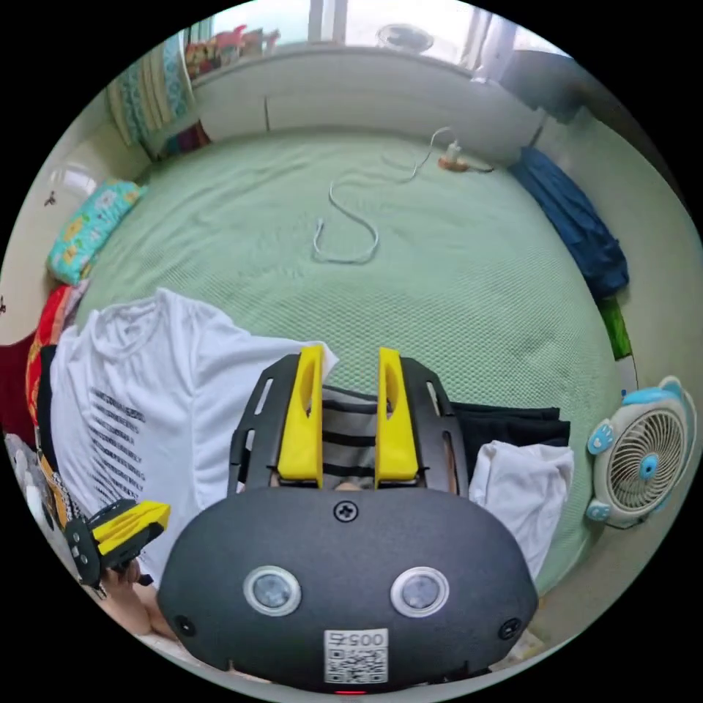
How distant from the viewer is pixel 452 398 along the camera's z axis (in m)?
0.22

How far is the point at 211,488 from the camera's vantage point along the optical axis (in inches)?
5.84

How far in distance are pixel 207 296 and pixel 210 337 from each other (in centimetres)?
8.7

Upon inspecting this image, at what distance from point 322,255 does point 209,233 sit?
0.837 feet

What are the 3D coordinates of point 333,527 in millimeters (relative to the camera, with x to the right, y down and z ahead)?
(-5, 43, 40)

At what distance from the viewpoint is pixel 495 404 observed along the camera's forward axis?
219 millimetres

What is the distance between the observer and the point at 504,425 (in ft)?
0.58

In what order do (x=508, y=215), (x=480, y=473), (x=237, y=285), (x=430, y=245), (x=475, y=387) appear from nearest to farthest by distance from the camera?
(x=480, y=473), (x=475, y=387), (x=237, y=285), (x=430, y=245), (x=508, y=215)

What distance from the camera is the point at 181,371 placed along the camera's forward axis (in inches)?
8.09

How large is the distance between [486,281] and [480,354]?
138 mm

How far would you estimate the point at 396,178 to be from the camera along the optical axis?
0.38m

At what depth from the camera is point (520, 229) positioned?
35.1 cm

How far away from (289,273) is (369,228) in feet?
0.53

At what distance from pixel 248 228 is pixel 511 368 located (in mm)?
498

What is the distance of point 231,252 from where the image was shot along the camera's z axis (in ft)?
0.94

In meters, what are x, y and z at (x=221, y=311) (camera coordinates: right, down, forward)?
(-0.178, -0.058, 0.239)

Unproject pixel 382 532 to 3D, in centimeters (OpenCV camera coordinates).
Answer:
(0.7, 4.4, 3.9)

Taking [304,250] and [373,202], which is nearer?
[304,250]

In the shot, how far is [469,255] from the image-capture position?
30.3 cm

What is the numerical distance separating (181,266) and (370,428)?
411 millimetres

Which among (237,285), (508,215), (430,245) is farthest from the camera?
(508,215)

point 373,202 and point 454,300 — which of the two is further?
point 373,202

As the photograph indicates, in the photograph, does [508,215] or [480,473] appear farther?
[508,215]
